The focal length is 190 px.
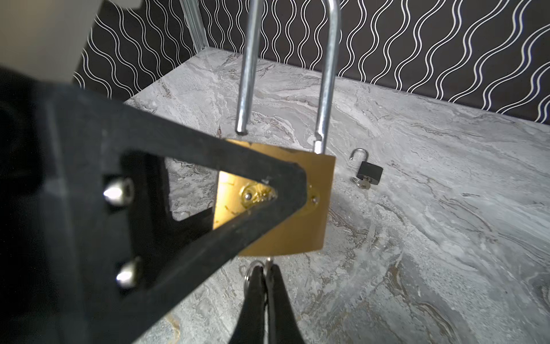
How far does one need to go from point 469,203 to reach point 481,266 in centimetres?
8.2

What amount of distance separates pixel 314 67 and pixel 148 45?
478 millimetres

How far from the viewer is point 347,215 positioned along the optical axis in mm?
273

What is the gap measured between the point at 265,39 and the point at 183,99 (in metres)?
0.296

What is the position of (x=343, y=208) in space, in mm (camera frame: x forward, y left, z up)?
(279, -114, -57)

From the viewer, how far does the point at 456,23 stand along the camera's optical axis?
35.2 cm

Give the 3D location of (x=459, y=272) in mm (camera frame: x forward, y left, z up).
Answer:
(224, -227, -115)

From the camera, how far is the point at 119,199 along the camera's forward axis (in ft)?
0.166

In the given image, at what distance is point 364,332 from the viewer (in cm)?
20.0

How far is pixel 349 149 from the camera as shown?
34.2cm

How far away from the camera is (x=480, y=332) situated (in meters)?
0.194

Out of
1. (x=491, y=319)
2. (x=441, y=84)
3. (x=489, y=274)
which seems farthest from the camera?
(x=441, y=84)

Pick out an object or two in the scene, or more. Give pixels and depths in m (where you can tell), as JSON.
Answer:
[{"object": "marble table", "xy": [446, 208], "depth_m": 0.268}, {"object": "key", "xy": [268, 262]}, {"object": "shackle", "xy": [327, 74], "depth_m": 0.085}]

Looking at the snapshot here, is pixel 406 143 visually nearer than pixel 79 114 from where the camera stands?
No

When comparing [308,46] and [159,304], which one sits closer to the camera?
[159,304]

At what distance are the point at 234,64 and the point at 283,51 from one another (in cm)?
14.7

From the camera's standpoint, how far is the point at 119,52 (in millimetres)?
495

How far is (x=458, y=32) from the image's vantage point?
35.8 cm
